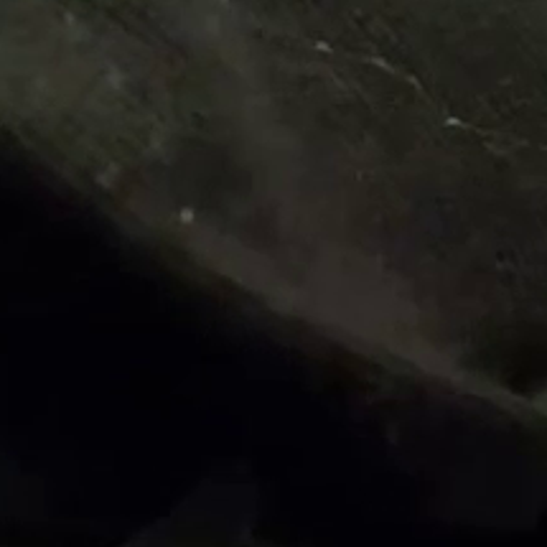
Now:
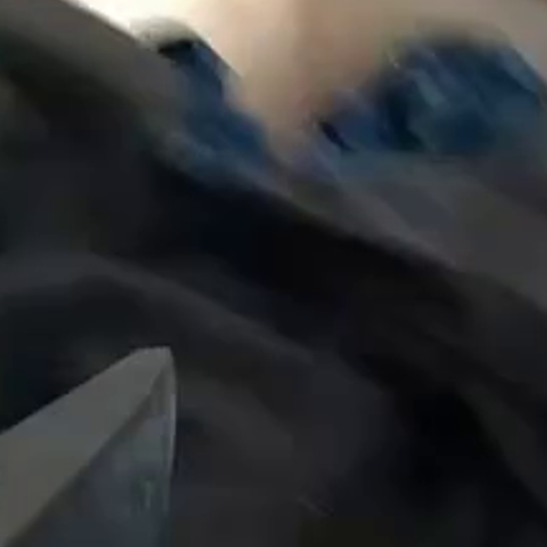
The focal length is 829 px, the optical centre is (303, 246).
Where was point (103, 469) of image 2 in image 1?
on the gripper
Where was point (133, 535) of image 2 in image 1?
on the gripper
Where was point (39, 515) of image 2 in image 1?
on the gripper
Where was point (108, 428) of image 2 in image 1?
on the gripper
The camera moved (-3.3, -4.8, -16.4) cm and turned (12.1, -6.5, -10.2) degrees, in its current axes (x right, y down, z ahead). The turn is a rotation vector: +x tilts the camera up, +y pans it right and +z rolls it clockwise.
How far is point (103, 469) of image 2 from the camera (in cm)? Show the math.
Same point in image 1: it moves with the camera, so can't triangulate
Estimated depth ≈ 7.6 cm
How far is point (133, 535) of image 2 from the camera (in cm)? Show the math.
Same point in image 1: it moves with the camera, so can't triangulate
Estimated depth ≈ 8.7 cm
